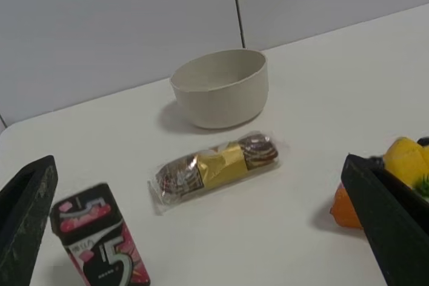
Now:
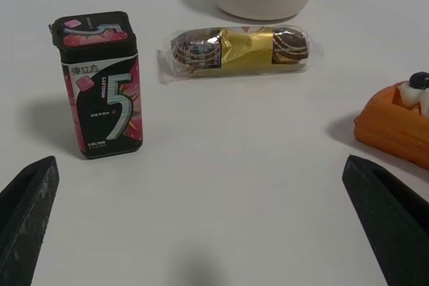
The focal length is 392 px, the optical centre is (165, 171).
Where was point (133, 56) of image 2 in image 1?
[120, 222]
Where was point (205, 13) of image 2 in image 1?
[182, 132]
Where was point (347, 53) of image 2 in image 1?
[314, 136]
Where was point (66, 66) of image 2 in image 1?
[68, 247]
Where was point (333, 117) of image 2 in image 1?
[314, 207]
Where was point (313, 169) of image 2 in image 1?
[307, 266]
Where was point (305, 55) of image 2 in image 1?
[275, 154]
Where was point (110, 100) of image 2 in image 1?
[111, 260]
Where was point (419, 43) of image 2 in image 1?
[376, 107]
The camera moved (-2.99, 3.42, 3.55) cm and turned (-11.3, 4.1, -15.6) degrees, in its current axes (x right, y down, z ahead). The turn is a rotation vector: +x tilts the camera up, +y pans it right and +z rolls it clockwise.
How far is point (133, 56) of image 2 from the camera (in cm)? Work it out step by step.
Same point in image 1: (120, 222)
Lens distortion: small
Without the rotation = (120, 222) rotated by (11.3, -4.1, 15.6) degrees = (90, 127)
Parallax in y = 127 - 56 = 71 px
Pixels from centre = 127 - 171 = -44 px
Depth = (focal length * move down - pixels from centre * move ahead) / parallax = (392 * 3.42 - (-44) * 3.55) / 71 = (1340.64 - (-156.2)) / 71 = 1496.84 / 71 = 21.1 cm
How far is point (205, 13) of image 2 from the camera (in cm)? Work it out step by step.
Same point in image 1: (182, 132)
Lens distortion: small
Without the rotation = (182, 132) rotated by (11.3, -4.1, 15.6) degrees = (175, 55)
Parallax in y = 55 - 13 = 42 px
Pixels from centre = 55 - 171 = -116 px
Depth = (focal length * move down - pixels from centre * move ahead) / parallax = (392 * 3.42 - (-116) * 3.55) / 42 = (1340.64 - (-411.8)) / 42 = 1752.44 / 42 = 41.7 cm
